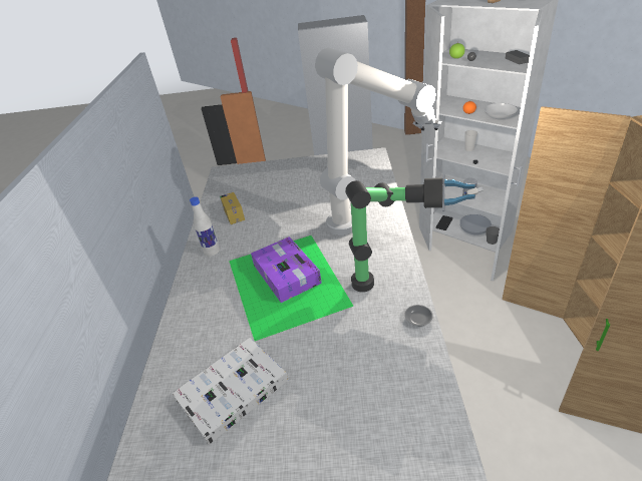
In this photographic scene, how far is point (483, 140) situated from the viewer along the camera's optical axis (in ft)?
8.578

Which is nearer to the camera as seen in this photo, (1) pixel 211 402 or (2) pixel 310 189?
(1) pixel 211 402

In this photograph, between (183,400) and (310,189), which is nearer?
(183,400)

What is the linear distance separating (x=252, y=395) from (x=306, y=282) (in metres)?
0.415

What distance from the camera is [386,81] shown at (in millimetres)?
1430

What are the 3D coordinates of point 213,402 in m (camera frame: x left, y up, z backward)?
(0.272, -0.409, -1.131)

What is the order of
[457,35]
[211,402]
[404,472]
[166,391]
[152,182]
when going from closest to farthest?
1. [404,472]
2. [211,402]
3. [166,391]
4. [152,182]
5. [457,35]

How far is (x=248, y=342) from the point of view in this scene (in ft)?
4.167

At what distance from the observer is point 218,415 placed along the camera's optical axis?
1.101 meters

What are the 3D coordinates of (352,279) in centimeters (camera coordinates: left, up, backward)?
(-10.0, -12.3, -142.3)

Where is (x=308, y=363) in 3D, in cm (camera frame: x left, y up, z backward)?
(3.5, -33.8, -123.3)

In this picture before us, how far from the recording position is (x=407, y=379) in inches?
45.67

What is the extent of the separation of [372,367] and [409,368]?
0.320ft

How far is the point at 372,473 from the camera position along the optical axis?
0.987 meters

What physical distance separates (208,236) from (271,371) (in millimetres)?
613

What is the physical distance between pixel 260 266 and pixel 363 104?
1.580 meters

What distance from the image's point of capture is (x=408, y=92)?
1495 millimetres

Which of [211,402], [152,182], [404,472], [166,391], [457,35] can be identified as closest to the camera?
[404,472]

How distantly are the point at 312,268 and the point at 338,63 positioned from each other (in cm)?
62.4

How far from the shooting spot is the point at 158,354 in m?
1.316

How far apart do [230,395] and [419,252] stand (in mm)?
1864

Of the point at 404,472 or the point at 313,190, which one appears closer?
the point at 404,472

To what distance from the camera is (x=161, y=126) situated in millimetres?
1962
